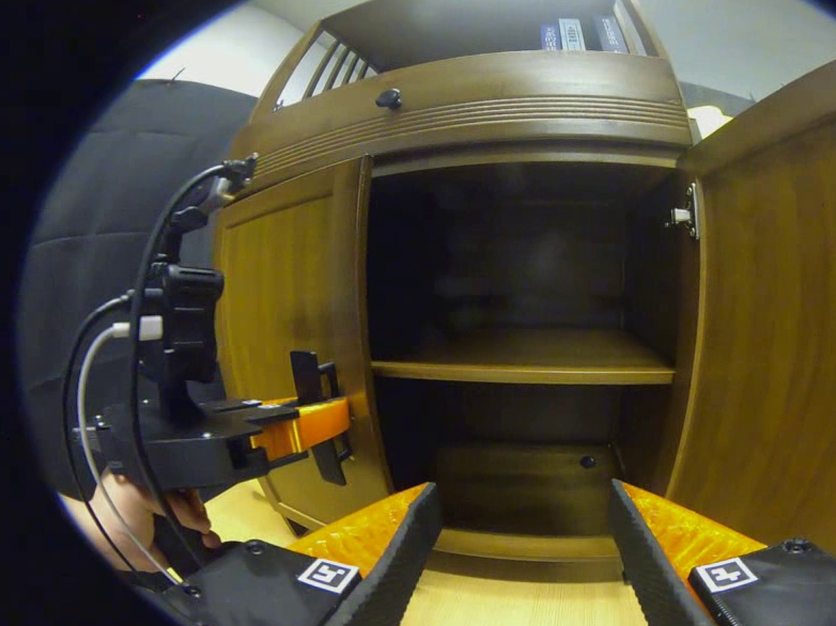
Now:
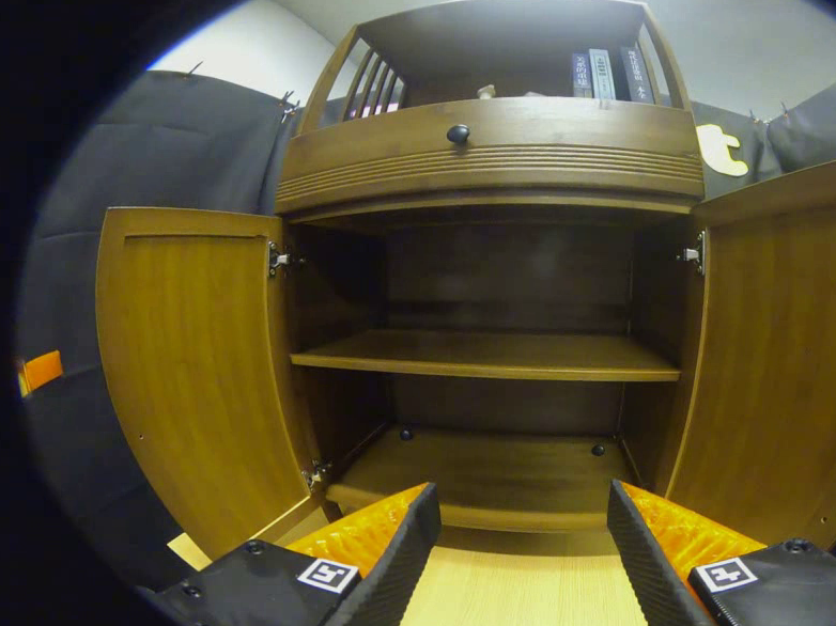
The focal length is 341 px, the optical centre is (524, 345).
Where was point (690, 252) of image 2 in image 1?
[679, 213]
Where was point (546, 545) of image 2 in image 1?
[524, 569]
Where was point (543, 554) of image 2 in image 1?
[519, 580]
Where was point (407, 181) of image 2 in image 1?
[342, 153]
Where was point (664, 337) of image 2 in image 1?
[658, 327]
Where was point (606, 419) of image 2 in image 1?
[601, 431]
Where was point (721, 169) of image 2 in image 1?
hidden
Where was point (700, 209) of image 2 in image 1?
[688, 160]
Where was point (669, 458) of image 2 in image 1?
[665, 470]
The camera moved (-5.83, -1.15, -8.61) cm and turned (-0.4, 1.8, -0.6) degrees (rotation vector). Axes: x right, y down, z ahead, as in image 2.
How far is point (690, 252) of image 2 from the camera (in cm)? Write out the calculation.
In image 1: (679, 213)
Lens distortion: too large to triangulate
Depth by eye ~ 34.9 cm
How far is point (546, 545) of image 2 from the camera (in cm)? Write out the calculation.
In image 1: (524, 569)
Lens distortion: too large to triangulate
Depth by eye ~ 52.9 cm
